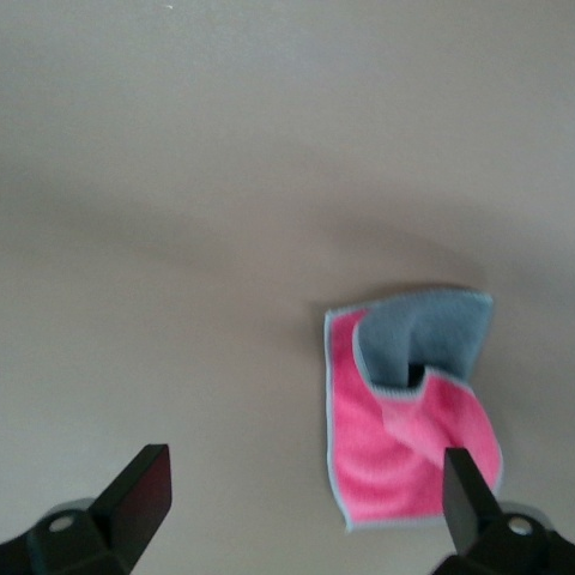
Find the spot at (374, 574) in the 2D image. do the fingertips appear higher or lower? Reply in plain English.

In the 2D image, the fingertips appear higher than the spot at (374, 574).

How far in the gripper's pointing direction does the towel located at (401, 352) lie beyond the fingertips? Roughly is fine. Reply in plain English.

The remaining forward travel before the fingers are even with the towel located at (401, 352) is 16 centimeters.

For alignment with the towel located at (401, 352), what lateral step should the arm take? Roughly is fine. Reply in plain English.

The lateral move that lines the hand up with the towel located at (401, 352) is 5 centimeters to the right.

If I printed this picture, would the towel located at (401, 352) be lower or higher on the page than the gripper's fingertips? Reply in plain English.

The towel located at (401, 352) is higher in the picture.

